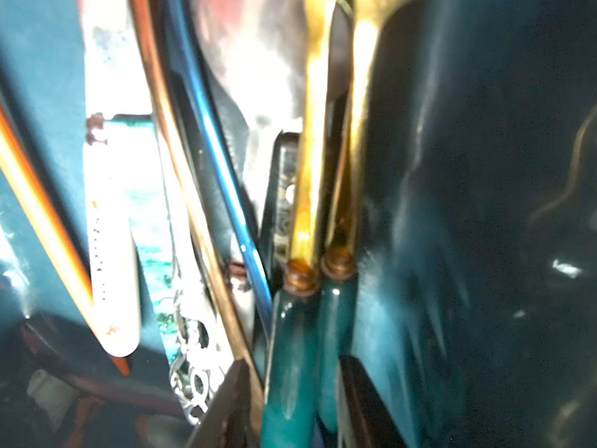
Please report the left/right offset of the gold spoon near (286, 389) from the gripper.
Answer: left 2 millimeters
